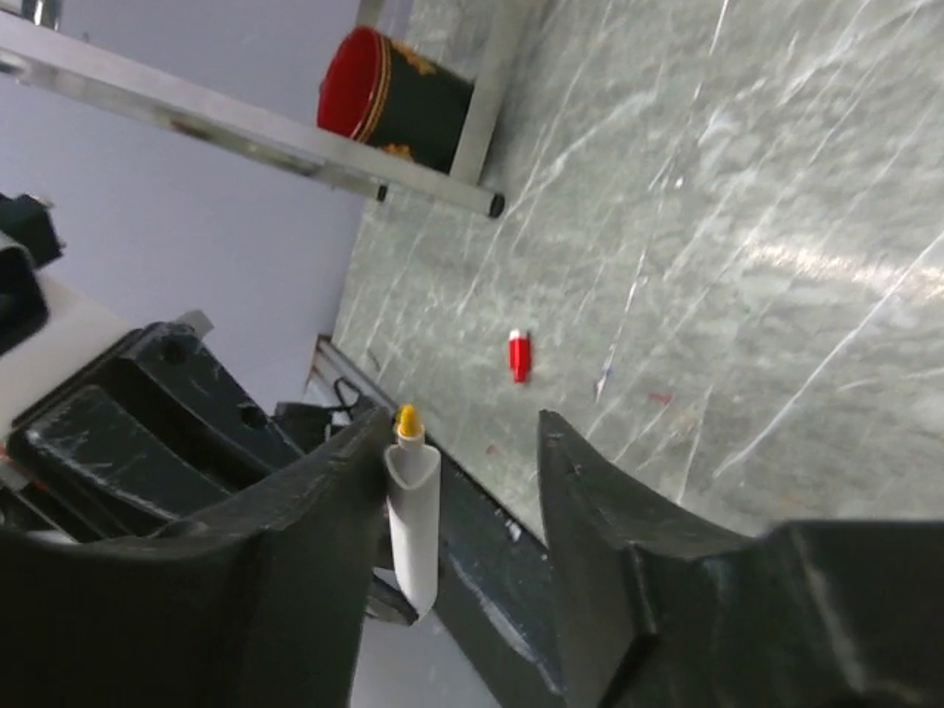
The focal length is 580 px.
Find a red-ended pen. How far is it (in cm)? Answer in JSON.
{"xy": [519, 342], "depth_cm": 44.3}
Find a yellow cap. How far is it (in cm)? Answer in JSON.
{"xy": [410, 428], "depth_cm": 12.0}
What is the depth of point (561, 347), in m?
0.418
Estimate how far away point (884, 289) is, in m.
0.252
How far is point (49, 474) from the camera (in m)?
0.167
